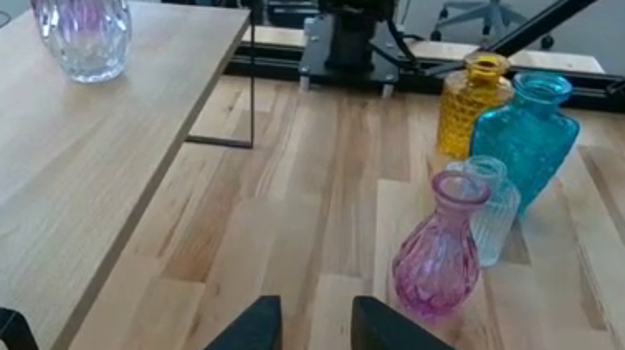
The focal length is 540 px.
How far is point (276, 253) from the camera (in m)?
0.459
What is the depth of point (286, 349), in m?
0.383
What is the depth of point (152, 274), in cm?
43.5
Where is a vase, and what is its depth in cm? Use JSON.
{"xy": [526, 134], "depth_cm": 44.6}
